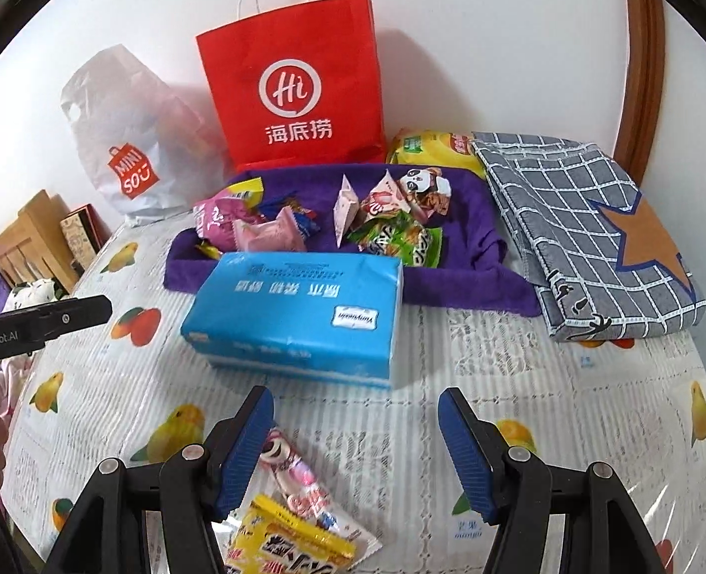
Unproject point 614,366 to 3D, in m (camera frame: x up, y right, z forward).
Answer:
(-0.063, 0.230, 0.189)

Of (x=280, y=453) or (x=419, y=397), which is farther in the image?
(x=419, y=397)

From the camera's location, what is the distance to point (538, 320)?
0.237m

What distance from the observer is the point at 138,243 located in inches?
16.00

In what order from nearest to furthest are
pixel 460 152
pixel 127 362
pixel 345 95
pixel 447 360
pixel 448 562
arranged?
pixel 448 562
pixel 447 360
pixel 127 362
pixel 345 95
pixel 460 152

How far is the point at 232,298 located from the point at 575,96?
601mm

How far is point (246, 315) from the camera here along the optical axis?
197 millimetres

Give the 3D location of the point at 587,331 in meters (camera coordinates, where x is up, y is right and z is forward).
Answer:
(-0.031, 0.187, 0.192)

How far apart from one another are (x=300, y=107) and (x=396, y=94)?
17.2cm

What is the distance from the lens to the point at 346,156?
0.394m

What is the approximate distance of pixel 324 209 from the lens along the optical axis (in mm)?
377

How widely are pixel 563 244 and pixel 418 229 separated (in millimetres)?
150

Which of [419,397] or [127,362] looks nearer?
[419,397]

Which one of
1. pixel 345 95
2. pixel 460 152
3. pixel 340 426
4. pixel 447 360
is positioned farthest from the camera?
pixel 460 152

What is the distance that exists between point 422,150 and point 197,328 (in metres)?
0.361

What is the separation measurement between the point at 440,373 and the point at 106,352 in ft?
1.150

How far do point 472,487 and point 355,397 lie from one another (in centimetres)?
14.7

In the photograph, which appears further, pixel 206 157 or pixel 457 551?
pixel 206 157

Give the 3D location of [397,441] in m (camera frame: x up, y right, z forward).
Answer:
(-0.102, 0.030, 0.183)

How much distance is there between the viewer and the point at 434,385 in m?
0.210

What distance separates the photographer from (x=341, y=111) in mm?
347

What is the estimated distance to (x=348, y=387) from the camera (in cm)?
21.6

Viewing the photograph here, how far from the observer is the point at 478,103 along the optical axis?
0.411 m
